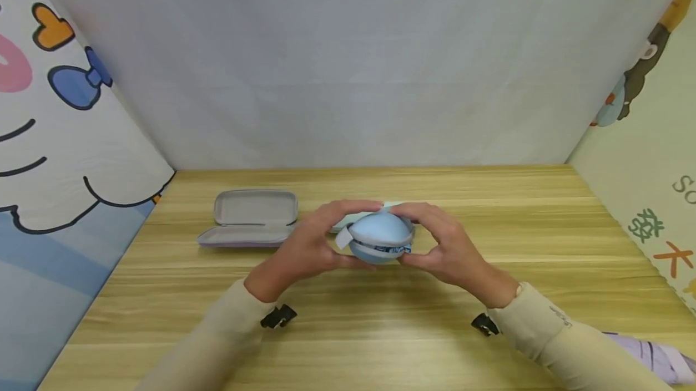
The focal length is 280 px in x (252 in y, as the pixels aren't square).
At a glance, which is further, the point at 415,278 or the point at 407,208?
the point at 415,278

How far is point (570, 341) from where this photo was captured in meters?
0.304

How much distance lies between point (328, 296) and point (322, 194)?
0.268m

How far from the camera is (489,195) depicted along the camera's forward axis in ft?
2.155

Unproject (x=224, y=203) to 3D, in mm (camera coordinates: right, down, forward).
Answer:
(-268, 19, 623)

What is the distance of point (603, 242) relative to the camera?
1.780 ft

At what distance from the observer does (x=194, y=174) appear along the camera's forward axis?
729 millimetres

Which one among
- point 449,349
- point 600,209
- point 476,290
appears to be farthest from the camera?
point 600,209

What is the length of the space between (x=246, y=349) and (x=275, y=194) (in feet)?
1.181

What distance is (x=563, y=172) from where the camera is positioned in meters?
0.686

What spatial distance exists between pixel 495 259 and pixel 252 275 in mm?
447

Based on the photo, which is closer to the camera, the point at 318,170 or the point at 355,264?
the point at 355,264

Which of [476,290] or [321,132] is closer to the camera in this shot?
[476,290]

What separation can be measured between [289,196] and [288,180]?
0.276 ft

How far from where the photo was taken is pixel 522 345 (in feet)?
1.081

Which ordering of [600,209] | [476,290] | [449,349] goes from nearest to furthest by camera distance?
[476,290]
[449,349]
[600,209]

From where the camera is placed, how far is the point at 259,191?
2.065 ft

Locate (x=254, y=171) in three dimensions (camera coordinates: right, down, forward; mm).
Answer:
(-239, -67, 727)

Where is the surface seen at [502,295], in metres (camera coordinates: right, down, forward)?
(0.187, 0.135, 0.338)

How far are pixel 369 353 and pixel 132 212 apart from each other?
571 mm

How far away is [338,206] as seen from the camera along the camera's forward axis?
0.342m

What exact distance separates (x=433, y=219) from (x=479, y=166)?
1.445ft

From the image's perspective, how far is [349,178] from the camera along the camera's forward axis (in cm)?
70.8
